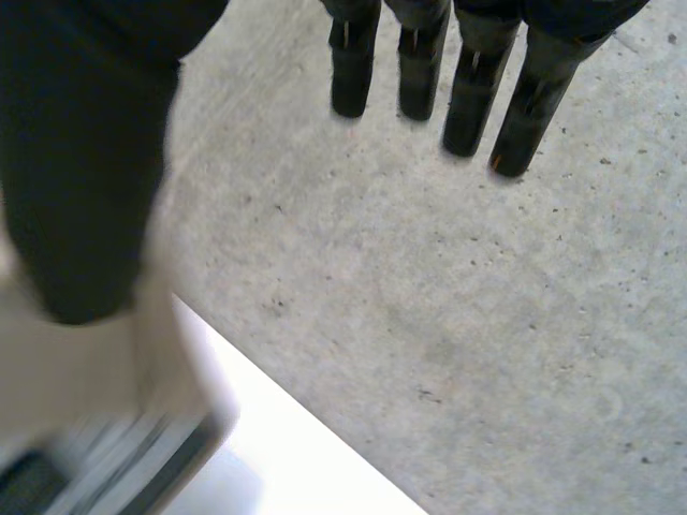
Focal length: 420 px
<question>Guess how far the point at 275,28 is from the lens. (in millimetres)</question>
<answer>~521mm</answer>
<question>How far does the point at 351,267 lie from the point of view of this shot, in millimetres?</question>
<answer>~508mm</answer>
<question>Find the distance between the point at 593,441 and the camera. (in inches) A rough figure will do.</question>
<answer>~19in</answer>
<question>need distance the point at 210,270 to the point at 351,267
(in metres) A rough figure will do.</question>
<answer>~0.18m</answer>
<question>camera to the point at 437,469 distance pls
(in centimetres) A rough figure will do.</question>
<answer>~50cm</answer>
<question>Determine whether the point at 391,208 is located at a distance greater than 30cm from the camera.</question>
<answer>Yes</answer>
